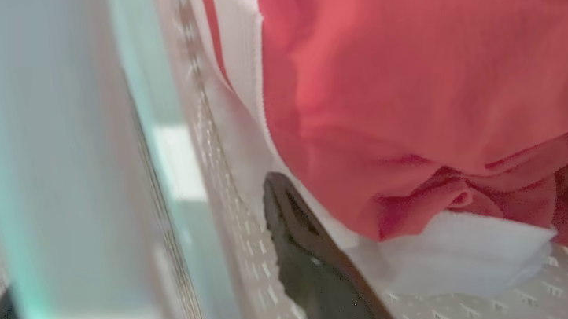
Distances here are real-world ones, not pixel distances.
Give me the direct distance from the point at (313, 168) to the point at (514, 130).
Looks like 70mm.
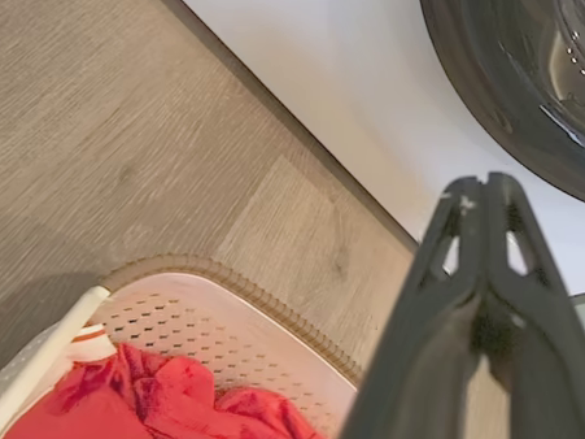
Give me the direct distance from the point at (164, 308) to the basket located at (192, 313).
Looks like 18mm.
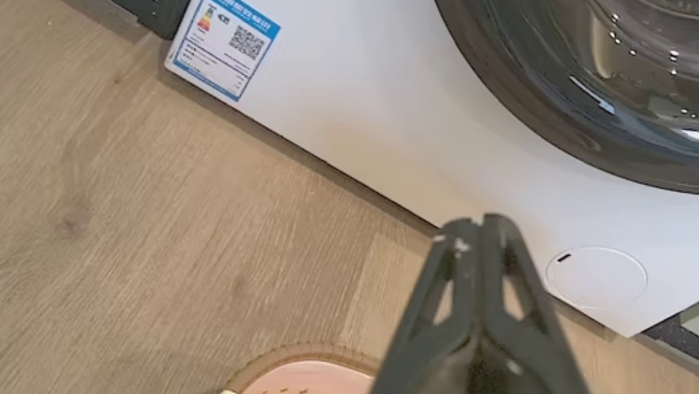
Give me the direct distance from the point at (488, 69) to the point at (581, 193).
Looks like 185mm.
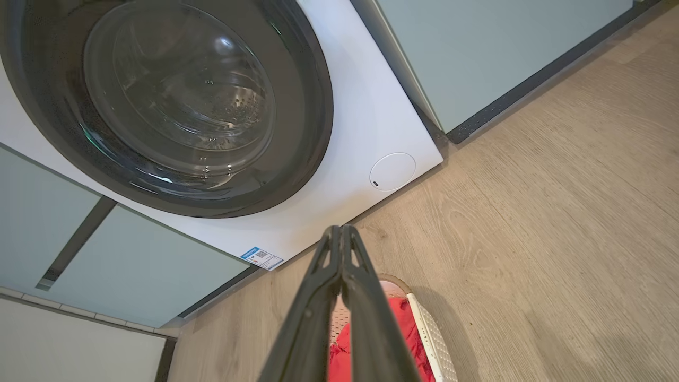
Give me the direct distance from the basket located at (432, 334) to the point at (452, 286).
Looks like 171mm.
